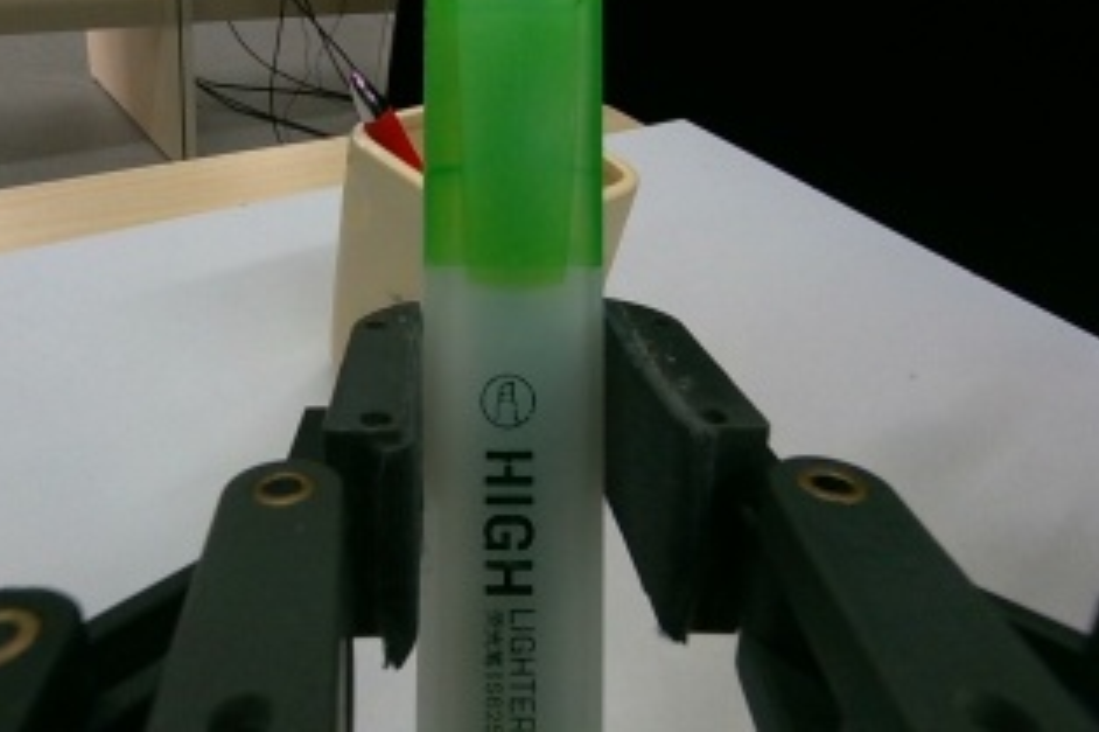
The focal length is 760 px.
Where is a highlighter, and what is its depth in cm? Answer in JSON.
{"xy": [512, 99], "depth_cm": 8.4}
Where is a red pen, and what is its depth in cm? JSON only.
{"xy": [383, 127], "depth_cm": 25.9}
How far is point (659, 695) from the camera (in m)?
0.236
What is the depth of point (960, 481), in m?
0.339
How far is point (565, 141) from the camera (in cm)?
8.5
